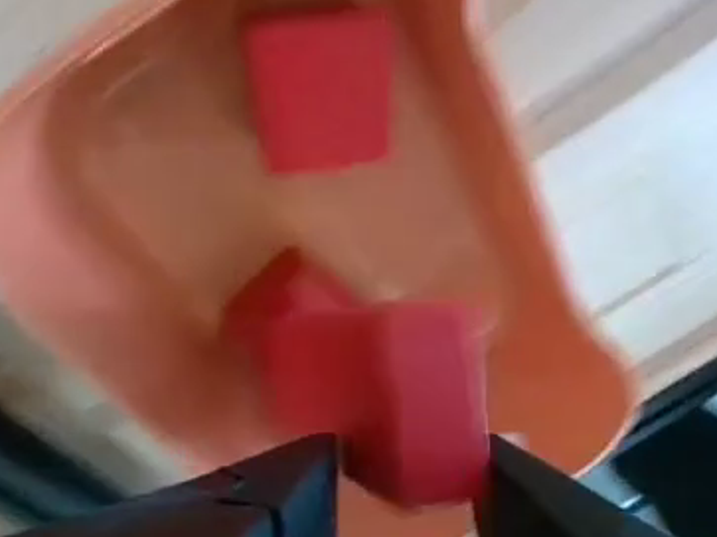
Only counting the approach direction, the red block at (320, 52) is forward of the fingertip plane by 6.2 cm.
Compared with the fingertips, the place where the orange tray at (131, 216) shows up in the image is higher.
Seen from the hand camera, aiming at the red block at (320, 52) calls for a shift up.
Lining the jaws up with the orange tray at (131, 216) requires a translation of 6.8 cm left and 3.2 cm up.
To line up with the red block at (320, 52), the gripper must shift left.
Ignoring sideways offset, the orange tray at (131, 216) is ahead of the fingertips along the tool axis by 7.8 cm.
